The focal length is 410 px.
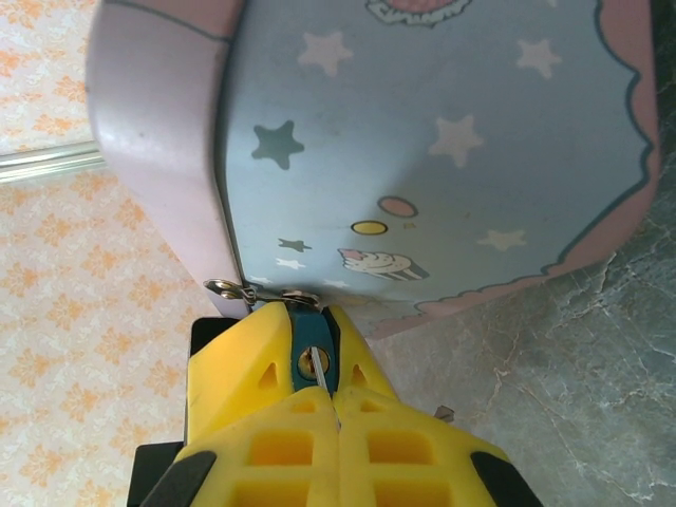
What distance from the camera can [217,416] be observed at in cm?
9.6

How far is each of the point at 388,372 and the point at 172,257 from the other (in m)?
0.460

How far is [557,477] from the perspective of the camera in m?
0.184

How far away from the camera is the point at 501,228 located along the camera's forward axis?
0.069 meters

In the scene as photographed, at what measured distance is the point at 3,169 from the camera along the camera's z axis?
2.214 ft

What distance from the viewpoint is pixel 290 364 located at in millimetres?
101

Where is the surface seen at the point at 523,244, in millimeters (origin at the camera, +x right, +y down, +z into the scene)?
(32, -1, 72)

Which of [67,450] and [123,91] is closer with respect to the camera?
[123,91]

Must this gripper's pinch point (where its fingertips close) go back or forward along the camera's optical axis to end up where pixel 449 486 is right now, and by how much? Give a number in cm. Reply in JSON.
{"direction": "back", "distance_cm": 3.5}

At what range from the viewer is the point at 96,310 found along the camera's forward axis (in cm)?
66.5

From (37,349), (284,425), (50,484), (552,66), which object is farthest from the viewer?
(37,349)

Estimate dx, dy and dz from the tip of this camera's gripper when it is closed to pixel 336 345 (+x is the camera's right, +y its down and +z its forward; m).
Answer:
(-0.002, -0.011, 0.012)

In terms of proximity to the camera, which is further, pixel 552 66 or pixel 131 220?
pixel 131 220

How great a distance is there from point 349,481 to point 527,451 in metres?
0.183

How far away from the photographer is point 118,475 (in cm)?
61.1

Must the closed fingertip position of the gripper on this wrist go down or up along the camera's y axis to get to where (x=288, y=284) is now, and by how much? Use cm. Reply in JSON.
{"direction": "up", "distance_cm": 2.6}

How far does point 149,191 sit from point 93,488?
2.374 feet

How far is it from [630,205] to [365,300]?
0.205 ft

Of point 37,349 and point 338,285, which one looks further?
point 37,349

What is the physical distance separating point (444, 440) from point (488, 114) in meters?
0.051

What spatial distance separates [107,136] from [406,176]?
0.145ft

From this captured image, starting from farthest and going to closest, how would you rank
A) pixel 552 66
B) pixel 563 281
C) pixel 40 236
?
pixel 40 236, pixel 563 281, pixel 552 66

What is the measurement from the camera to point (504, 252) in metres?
0.075

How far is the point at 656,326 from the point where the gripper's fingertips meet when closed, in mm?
96

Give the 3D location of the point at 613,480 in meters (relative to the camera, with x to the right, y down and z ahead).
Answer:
(0.100, 0.085, 0.152)

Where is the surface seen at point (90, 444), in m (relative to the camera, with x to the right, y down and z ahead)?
(-0.379, 0.292, 0.615)

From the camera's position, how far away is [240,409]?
0.097m
